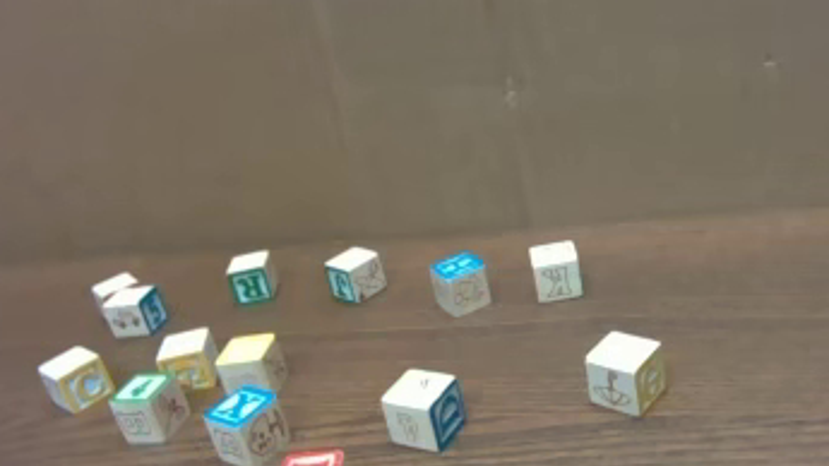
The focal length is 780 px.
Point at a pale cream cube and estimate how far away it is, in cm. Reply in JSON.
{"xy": [78, 380], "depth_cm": 50.5}
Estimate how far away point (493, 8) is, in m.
0.579
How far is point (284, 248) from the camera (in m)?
0.714
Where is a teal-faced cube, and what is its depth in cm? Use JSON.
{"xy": [248, 428], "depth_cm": 41.2}
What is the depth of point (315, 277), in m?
0.636
